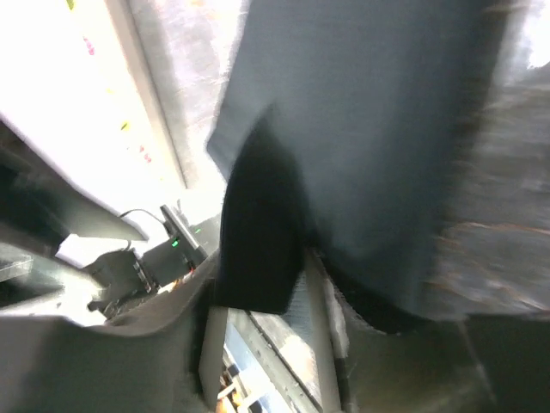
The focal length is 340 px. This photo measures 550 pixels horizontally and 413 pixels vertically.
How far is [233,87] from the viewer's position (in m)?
0.143

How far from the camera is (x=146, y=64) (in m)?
0.248

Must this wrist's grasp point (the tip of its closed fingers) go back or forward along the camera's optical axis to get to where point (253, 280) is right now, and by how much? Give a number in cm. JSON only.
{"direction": "back", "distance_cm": 1.8}

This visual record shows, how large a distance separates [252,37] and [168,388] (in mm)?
106

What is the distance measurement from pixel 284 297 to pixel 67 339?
0.112 m

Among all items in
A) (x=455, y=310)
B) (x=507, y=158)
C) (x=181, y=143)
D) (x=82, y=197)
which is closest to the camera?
(x=507, y=158)

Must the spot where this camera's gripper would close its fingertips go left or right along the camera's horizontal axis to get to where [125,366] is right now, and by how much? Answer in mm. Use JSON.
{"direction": "left", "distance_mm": 19}

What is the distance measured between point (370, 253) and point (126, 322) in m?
0.075

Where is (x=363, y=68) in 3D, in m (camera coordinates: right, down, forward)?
(0.022, -0.033, 0.080)

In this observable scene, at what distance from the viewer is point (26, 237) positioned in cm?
19.4

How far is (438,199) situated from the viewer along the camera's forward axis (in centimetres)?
8.0

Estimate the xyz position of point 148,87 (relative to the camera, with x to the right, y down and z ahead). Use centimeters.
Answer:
(-9.7, -9.3, 25.9)

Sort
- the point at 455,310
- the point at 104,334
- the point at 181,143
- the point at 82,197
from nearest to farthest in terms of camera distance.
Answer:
1. the point at 104,334
2. the point at 455,310
3. the point at 82,197
4. the point at 181,143

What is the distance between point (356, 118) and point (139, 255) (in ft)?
1.594

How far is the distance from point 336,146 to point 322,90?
17mm

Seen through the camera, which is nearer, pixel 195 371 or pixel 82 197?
pixel 195 371

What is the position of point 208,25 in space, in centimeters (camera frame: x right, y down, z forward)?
(-2.7, -7.6, 13.9)

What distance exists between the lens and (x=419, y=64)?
6.8cm

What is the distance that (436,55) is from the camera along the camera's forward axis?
6.4 cm

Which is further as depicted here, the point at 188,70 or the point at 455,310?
the point at 188,70

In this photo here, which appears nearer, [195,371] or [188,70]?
[195,371]

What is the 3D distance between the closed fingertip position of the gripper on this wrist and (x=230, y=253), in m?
0.027

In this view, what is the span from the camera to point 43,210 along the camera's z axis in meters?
0.194

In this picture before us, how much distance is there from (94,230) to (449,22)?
0.186 metres

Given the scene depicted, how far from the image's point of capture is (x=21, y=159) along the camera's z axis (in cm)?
17.1

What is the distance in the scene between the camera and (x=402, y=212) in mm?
90

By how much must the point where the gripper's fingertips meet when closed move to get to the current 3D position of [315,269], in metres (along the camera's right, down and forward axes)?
(0.017, 0.001, -0.032)
